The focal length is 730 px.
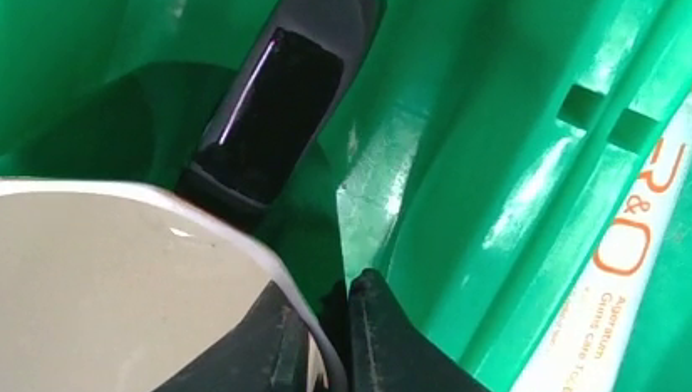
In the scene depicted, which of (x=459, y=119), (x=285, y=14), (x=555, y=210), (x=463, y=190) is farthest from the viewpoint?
(x=459, y=119)

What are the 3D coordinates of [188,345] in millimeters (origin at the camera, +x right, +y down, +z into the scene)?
(-33, 32, 154)

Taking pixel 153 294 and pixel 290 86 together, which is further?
pixel 153 294

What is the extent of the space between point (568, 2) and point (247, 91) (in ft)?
0.220

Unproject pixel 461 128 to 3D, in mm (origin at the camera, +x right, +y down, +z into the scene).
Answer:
(30, -18, 191)

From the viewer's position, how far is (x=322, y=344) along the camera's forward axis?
104 millimetres

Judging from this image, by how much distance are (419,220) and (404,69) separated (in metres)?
0.043

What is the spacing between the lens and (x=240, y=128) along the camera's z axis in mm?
108

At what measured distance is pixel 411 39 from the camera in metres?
0.202

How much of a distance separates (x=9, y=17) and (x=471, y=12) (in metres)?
0.117

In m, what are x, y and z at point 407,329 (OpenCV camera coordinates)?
(0.009, 0.019, 0.106)

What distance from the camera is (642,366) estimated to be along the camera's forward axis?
0.237 m

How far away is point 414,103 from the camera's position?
0.209 m

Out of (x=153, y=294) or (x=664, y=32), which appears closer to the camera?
(x=664, y=32)

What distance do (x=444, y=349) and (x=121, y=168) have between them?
0.243 feet

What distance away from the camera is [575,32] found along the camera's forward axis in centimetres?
12.9

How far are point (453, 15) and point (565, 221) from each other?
0.084 meters

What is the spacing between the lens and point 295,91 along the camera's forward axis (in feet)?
0.356

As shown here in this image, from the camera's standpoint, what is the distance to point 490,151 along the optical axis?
6.08 inches

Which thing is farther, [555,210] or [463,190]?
[463,190]

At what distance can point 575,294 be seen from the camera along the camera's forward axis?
7.02 inches

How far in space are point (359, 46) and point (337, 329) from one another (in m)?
0.043

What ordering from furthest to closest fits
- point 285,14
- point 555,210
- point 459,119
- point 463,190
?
point 459,119 > point 463,190 > point 555,210 > point 285,14
